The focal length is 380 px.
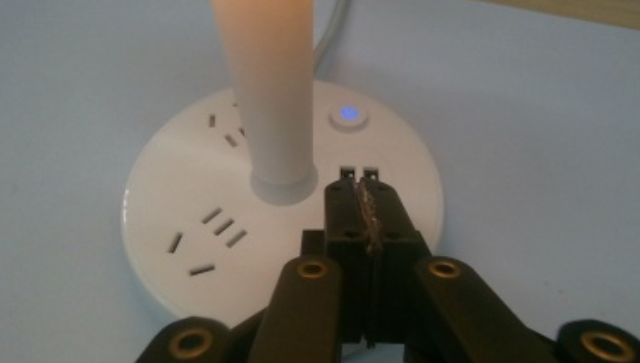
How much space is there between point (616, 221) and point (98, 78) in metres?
0.274

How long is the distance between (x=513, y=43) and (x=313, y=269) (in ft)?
0.774

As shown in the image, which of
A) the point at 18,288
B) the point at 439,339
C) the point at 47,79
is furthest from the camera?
the point at 47,79

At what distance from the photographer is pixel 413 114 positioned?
201 mm

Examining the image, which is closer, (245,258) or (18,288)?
(245,258)

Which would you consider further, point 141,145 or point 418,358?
point 141,145

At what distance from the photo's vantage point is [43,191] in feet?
0.546

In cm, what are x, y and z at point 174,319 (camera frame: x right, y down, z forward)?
(-4.3, 4.0, 10.8)

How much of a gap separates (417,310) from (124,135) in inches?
6.78

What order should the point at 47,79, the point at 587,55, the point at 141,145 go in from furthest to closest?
the point at 587,55 > the point at 47,79 > the point at 141,145

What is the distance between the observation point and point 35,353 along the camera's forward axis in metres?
0.126

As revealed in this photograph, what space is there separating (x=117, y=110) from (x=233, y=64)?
138 mm

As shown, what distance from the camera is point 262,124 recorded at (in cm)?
10.2

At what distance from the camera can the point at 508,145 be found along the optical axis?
18.9 cm

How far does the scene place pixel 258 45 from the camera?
8.3cm

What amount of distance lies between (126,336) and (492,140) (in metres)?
0.185

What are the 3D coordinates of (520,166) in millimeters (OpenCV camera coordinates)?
(97, -7, 181)

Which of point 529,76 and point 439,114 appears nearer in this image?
point 439,114

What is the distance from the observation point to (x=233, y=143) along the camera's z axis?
0.145m

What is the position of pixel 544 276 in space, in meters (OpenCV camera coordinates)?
(0.090, 0.038, 0.148)

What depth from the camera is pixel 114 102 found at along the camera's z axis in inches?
7.94

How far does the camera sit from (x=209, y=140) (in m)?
0.147
